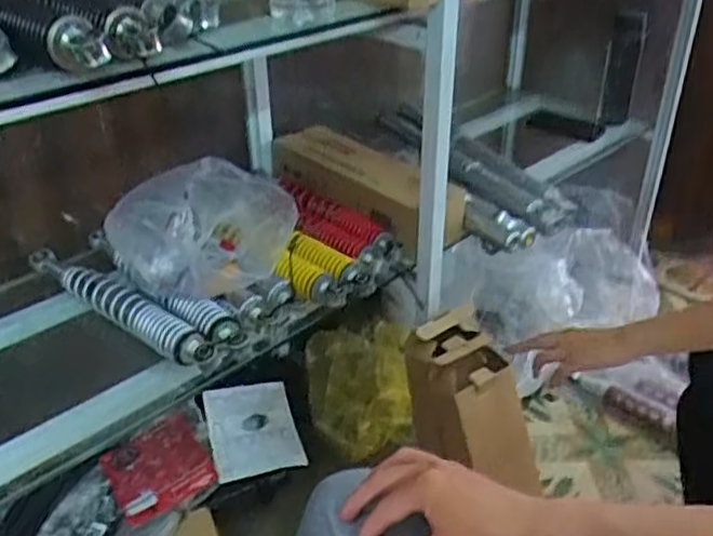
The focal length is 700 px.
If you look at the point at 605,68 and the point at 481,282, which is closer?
the point at 481,282

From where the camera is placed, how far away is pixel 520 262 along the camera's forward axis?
117.7cm

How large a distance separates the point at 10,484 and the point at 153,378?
166 millimetres

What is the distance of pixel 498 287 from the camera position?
48.70 inches

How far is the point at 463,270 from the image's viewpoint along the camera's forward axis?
121.9 cm

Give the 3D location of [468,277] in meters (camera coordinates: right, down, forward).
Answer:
(0.197, 0.016, 1.237)

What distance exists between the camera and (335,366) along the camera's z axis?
3.794 ft

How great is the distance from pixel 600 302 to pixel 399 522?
36.79 inches

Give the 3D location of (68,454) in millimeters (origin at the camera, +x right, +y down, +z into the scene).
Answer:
(-275, 178, 671)

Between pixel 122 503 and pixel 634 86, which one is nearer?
pixel 122 503

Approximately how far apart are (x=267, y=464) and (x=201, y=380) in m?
0.39

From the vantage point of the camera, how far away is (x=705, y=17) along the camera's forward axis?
6.622 ft

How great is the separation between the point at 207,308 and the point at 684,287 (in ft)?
3.68

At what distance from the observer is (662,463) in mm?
1208

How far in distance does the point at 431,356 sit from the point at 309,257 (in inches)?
8.35

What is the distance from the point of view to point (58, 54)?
530mm

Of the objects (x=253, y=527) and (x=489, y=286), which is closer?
(x=253, y=527)

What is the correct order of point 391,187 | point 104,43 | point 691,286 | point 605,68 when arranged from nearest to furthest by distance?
point 104,43 < point 391,187 < point 691,286 < point 605,68

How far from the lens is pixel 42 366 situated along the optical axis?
81.8cm

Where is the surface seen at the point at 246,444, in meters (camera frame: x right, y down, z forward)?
(-0.173, 0.278, 1.104)

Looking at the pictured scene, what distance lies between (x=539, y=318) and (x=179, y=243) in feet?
2.35

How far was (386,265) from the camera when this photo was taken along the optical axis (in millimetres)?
881

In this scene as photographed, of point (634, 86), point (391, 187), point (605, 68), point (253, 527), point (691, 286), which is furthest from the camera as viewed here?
point (634, 86)
